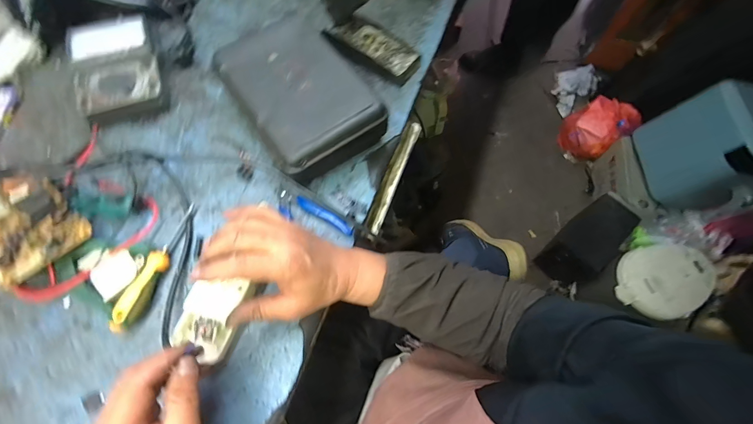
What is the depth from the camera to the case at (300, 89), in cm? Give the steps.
Edges: (260, 29), (346, 160)
True span across the line of sight ≈ 22.7 cm
Span in the image = √((346 − 260)² + (160 − 29)²) = 157 px
Focal length ≈ 330 px
Depth = focal length × true span / span in the image = 330 × 22.7 / 157 = 47.7 cm
